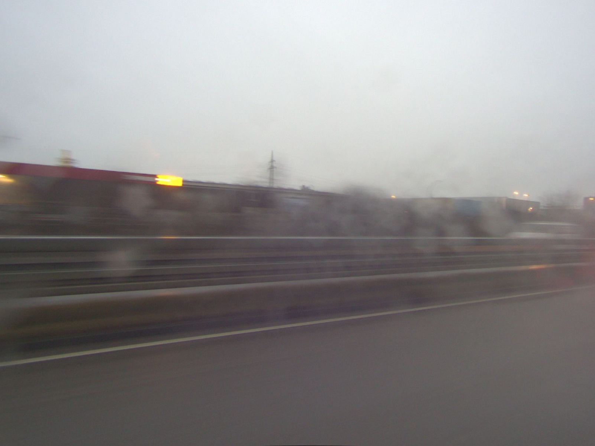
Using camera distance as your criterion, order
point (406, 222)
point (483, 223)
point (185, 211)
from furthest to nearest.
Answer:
point (483, 223) → point (406, 222) → point (185, 211)

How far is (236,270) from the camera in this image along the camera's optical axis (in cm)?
600

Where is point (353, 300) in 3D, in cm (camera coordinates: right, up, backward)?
(103, -137, -668)

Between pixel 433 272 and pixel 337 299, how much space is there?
3923 mm

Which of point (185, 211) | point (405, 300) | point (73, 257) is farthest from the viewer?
point (185, 211)

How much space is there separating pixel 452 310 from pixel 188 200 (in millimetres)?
18360

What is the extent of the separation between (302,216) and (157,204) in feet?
27.7

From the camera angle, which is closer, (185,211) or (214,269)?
(214,269)

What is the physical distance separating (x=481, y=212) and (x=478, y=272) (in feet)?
82.9

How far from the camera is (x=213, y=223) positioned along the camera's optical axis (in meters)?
22.3

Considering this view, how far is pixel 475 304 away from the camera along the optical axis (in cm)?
616

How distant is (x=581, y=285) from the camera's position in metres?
7.15

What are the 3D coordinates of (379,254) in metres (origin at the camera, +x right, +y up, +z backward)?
(1.79, -0.66, -7.88)

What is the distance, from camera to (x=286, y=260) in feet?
22.5

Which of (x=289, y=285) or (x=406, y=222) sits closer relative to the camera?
(x=289, y=285)

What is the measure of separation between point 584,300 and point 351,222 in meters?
18.5

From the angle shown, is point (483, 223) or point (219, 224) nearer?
point (219, 224)

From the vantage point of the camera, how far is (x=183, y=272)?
18.5 feet

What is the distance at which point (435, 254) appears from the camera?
8.90m

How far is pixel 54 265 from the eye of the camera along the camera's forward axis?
18.0 feet

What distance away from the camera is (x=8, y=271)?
5.04m

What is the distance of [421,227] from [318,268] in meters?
23.4

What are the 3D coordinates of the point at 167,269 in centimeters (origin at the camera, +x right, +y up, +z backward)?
(-193, -67, -556)
